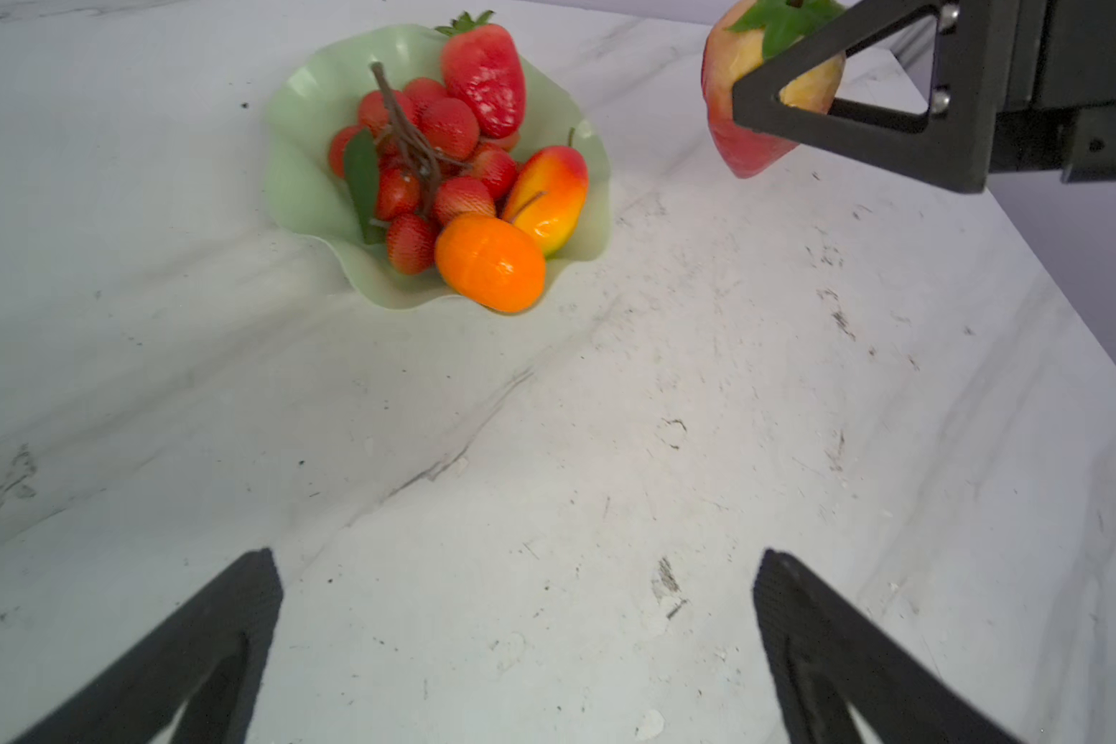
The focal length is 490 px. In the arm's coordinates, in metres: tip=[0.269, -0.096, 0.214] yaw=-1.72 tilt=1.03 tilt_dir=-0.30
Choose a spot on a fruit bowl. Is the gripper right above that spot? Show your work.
Fruit bowl: at (311, 108)
Spot straight below the gripper: (426, 609)
Error right in the picture ≈ -0.107 m
Error up in the picture ≈ 0.268 m
Picture right, in the arm's axes = (cos(yaw), sin(yaw)) = (cos(-1.72), sin(-1.72)) = (-0.149, -0.989)
Picture up, in the arm's axes = (-sin(yaw), cos(yaw)) = (0.989, -0.149)
Move = error right * picture right + error up * picture up = -0.107 * (-0.149, -0.989) + 0.268 * (0.989, -0.149) = (0.281, 0.066) m
Target = tip + move = (0.269, -0.096) + (0.281, 0.066) = (0.550, -0.030) m
Distance to move = sqrt(0.281^2 + 0.066^2) = 0.289 m
Lined up (within 0.02 m)? 0.289 >= 0.02, so no
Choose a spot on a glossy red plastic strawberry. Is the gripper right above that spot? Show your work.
Glossy red plastic strawberry: at (483, 75)
Spot straight below the gripper: (426, 609)
Error right in the picture ≈ 0.002 m
Error up in the picture ≈ 0.290 m
Picture right, in the arm's axes = (cos(yaw), sin(yaw)) = (cos(-1.72), sin(-1.72)) = (-0.149, -0.989)
Picture up, in the arm's axes = (-sin(yaw), cos(yaw)) = (0.989, -0.149)
Move = error right * picture right + error up * picture up = 0.002 * (-0.149, -0.989) + 0.290 * (0.989, -0.149) = (0.287, -0.045) m
Target = tip + move = (0.269, -0.096) + (0.287, -0.045) = (0.556, -0.141) m
Distance to move = sqrt(0.287^2 + (-0.045)^2) = 0.291 m
Lined up (within 0.02 m)? 0.291 >= 0.02, so no
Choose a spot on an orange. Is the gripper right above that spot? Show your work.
Orange: at (487, 254)
Spot straight below the gripper: (426, 609)
Error right in the picture ≈ 0.009 m
Error up in the picture ≈ 0.149 m
Picture right, in the arm's axes = (cos(yaw), sin(yaw)) = (cos(-1.72), sin(-1.72)) = (-0.149, -0.989)
Picture up, in the arm's axes = (-sin(yaw), cos(yaw)) = (0.989, -0.149)
Move = error right * picture right + error up * picture up = 0.009 * (-0.149, -0.989) + 0.149 * (0.989, -0.149) = (0.146, -0.031) m
Target = tip + move = (0.269, -0.096) + (0.146, -0.031) = (0.415, -0.127) m
Distance to move = sqrt(0.146^2 + (-0.031)^2) = 0.149 m
Lined up (within 0.02 m)? 0.149 >= 0.02, so no
